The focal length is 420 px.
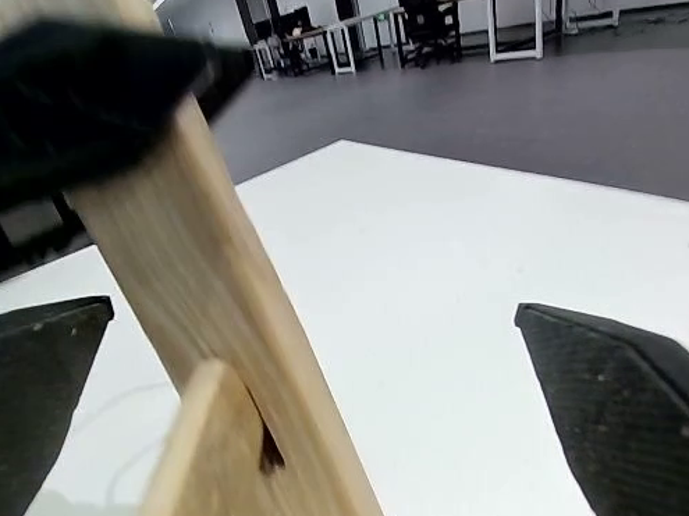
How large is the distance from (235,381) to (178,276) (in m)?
0.03

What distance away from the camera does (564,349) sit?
82 millimetres

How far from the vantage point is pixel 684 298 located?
11.06 inches

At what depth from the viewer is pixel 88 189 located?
3.58 inches

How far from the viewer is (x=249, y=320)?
0.09m

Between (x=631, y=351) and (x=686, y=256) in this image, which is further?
(x=686, y=256)

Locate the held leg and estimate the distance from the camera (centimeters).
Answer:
(223, 301), 9.0 centimeters

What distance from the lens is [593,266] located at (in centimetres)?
33.0

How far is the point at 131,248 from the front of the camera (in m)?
0.09

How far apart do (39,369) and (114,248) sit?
34 mm

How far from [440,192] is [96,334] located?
47.7 centimetres

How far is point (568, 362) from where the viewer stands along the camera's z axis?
81 millimetres

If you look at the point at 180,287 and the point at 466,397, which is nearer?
the point at 180,287

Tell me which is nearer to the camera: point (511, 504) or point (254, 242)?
point (254, 242)

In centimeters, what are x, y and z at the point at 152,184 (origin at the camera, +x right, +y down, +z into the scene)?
(-4.0, -1.5, 8.8)

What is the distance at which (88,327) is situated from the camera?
0.08 meters

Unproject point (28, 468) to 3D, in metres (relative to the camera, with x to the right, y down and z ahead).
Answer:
(-0.052, 0.035, 0.065)

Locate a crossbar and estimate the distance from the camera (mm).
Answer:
(188,480), 66 mm

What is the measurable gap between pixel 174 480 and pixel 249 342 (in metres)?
0.03
